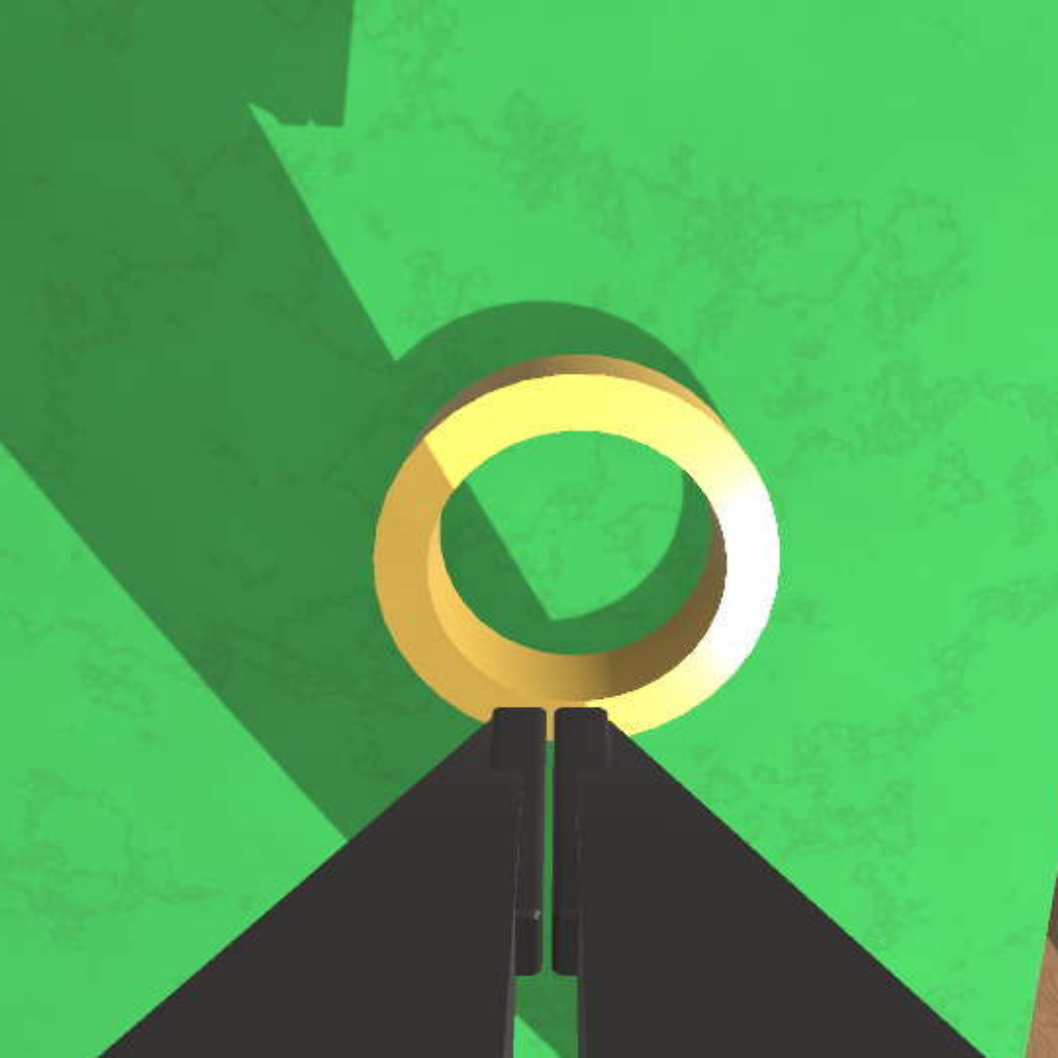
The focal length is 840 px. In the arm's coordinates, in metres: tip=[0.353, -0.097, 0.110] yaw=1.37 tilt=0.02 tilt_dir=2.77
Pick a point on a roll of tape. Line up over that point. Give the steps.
Roll of tape: pixel (598, 678)
Spot straight below the gripper: (552, 431)
Gap right in the image ≈ 0.014 m
Gap up in the image ≈ -0.069 m
Image right, in the arm's axes = (cos(yaw), sin(yaw)) = (cos(1.37), sin(1.37)) = (0.199, 0.980)
Image up, in the arm's axes = (-sin(yaw), cos(yaw)) = (-0.980, 0.199)
Move = gap right * image right + gap up * image up = 0.014 * (0.199, 0.980) + (-0.069) * (-0.980, 0.199) = (0.070, 0.000) m
Target = tip + move = (0.353, -0.097) + (0.070, 0.000) = (0.423, -0.097) m
Distance to move = sqrt(0.070^2 + 0.000^2) = 0.070 m
Lined up before moving (within 0.02 m)? 0.070 >= 0.02, so no
